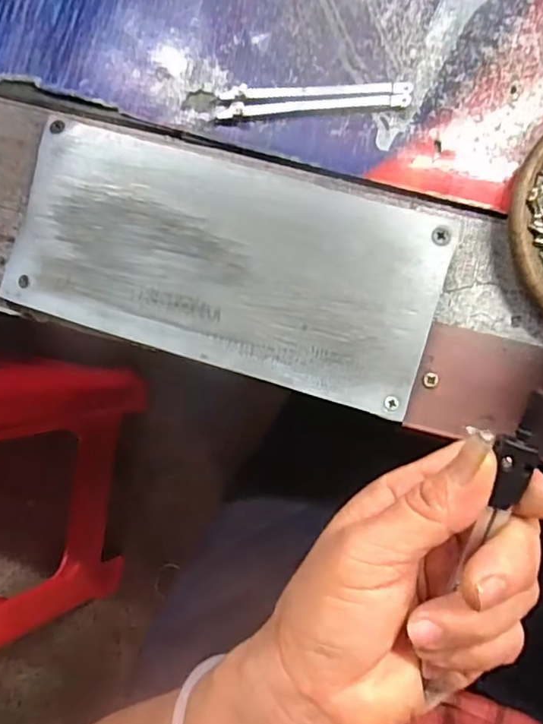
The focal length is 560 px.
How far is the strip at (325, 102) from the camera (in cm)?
27.1
